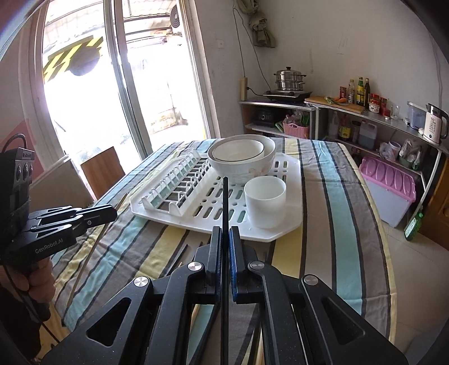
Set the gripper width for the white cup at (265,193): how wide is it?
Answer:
about 62 millimeters
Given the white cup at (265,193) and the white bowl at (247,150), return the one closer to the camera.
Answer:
the white cup
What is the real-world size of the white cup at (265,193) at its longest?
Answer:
about 89 millimeters
